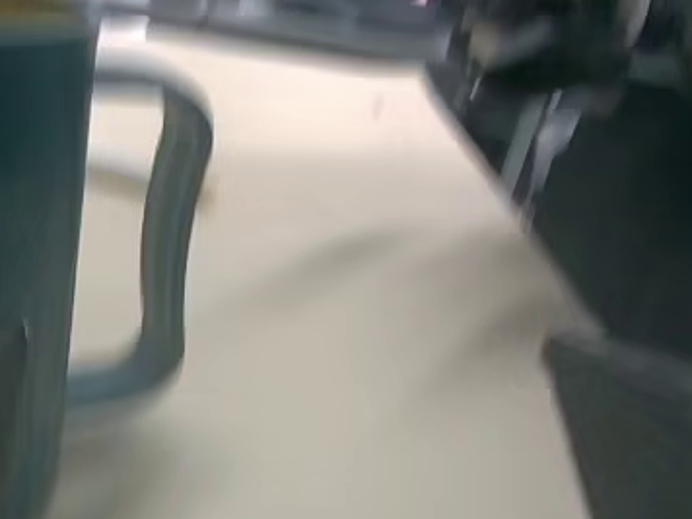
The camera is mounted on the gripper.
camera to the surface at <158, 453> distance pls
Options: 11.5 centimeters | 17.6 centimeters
17.6 centimeters

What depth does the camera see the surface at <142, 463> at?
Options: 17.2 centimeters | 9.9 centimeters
17.2 centimeters

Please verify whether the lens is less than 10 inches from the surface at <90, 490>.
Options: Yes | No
Yes

